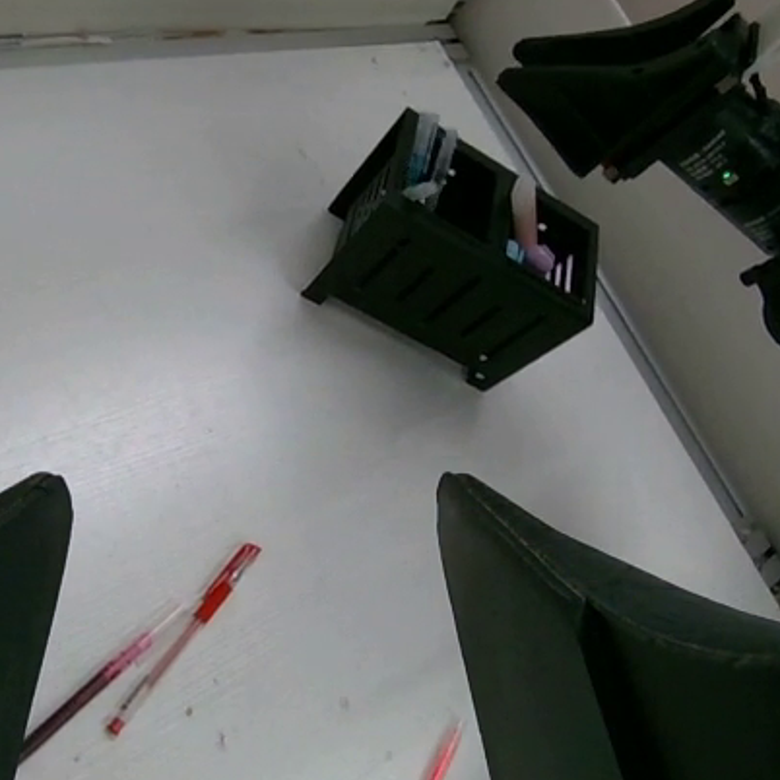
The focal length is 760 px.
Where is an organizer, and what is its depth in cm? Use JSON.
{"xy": [433, 272], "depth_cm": 56.0}
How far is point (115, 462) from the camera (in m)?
0.504
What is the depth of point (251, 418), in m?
0.561
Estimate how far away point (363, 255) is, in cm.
56.3
